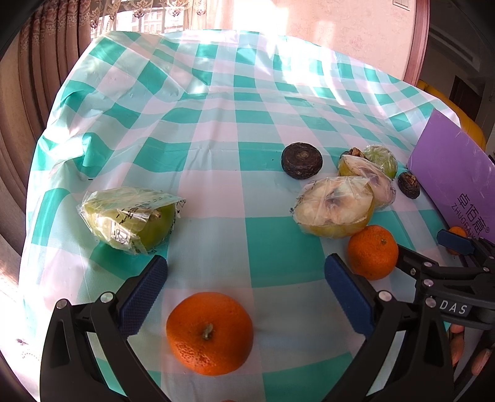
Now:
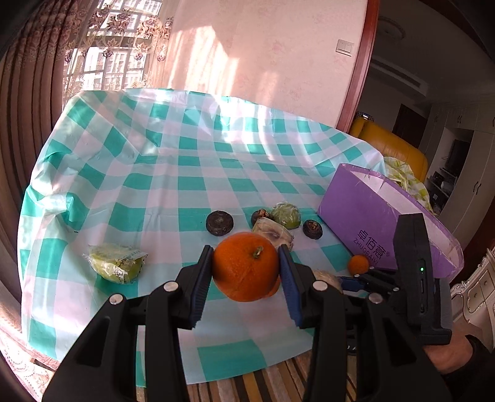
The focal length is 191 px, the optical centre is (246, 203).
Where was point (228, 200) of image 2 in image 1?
[305, 136]
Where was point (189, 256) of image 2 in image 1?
[256, 208]
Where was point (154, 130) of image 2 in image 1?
[202, 69]
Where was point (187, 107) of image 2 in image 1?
[240, 46]
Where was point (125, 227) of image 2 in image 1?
[158, 166]
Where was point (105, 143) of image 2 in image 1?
[140, 78]
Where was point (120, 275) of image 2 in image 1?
[124, 240]
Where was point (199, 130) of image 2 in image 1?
[256, 69]
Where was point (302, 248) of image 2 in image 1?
[400, 207]
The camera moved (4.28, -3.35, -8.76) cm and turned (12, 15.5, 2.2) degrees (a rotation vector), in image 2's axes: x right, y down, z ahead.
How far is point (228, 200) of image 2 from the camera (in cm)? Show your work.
Same point in image 1: (305, 136)
Lens distortion: too large to triangulate
Depth: about 36.2 cm
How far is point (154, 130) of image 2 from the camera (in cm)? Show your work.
Same point in image 1: (202, 69)
Lens distortion: too large to triangulate
Depth: about 50.1 cm
